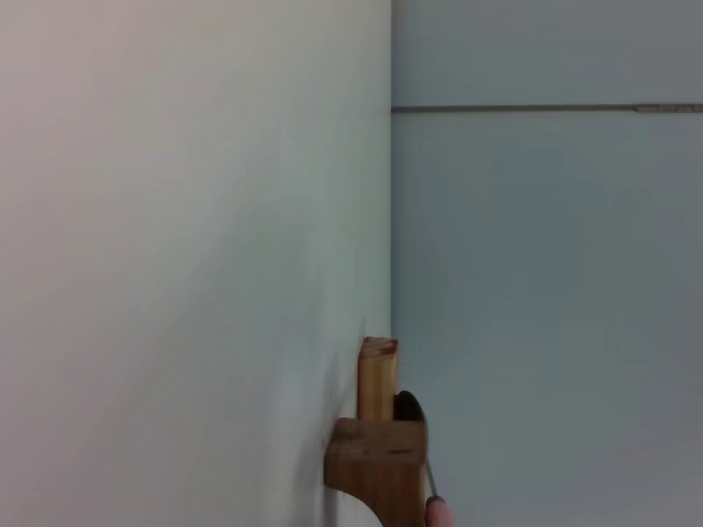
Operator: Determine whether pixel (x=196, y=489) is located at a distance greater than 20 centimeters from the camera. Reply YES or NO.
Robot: NO
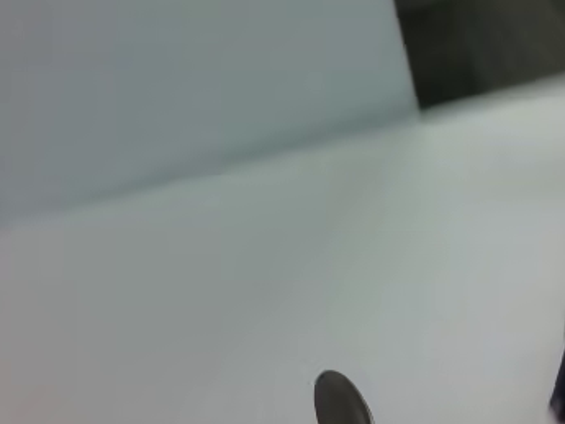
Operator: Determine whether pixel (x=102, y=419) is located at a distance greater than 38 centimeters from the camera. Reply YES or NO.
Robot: YES
